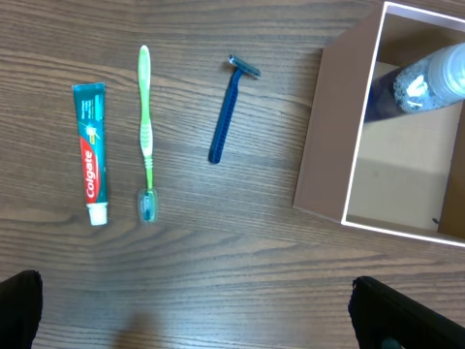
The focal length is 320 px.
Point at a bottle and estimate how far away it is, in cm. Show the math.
Position in the image: (456, 73)
Endpoints: (431, 54), (461, 100)
Size in the image = sqrt((461 - 431)^2 + (100 - 54)^2) = 55 px
Actual size: about 4.3 cm
Depth = focal length * actual size / size in the image = 320 * 4.3 / 55 = 25.0 cm
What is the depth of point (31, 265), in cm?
33.2
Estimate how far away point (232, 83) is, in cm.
34.2
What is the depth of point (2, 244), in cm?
32.8
